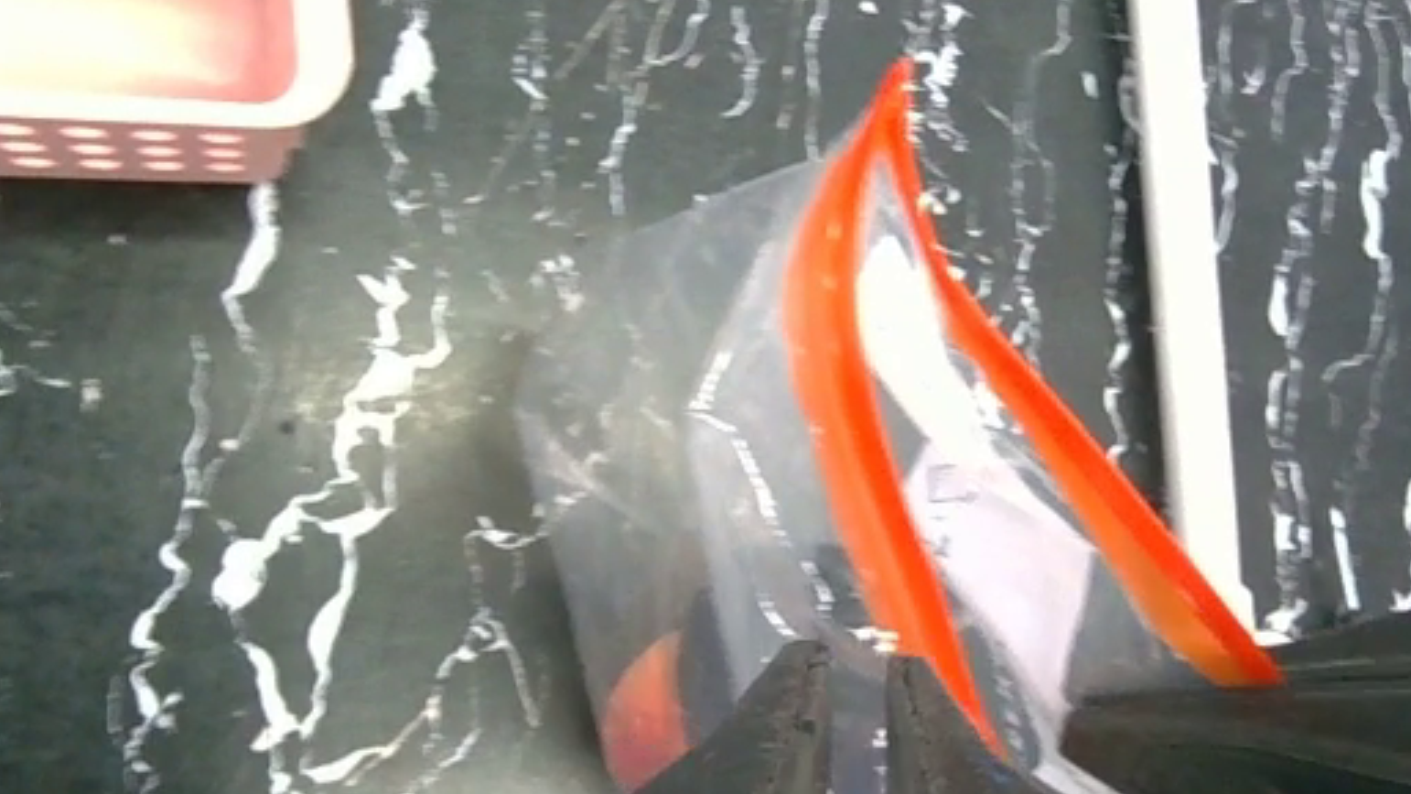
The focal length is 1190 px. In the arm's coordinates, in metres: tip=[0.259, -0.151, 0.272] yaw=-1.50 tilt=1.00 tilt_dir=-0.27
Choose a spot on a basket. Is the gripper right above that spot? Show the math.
Basket: at (6, 28)
Going straight down, the gripper lands at: (486, 622)
Gap right in the image: about -0.132 m
Gap up in the image: about 0.163 m
Image right, in the arm's axes = (cos(yaw), sin(yaw)) = (cos(-1.50), sin(-1.50)) = (0.071, -0.997)
Image up, in the arm's axes = (-sin(yaw), cos(yaw)) = (0.997, 0.071)
Move = gap right * image right + gap up * image up = -0.132 * (0.071, -0.997) + 0.163 * (0.997, 0.071) = (0.153, 0.143) m
Target = tip + move = (0.259, -0.151) + (0.153, 0.143) = (0.412, -0.008) m
Length of the move = sqrt(0.153^2 + 0.143^2) = 0.209 m
Lined up (within 0.02 m)? 0.209 >= 0.02, so no
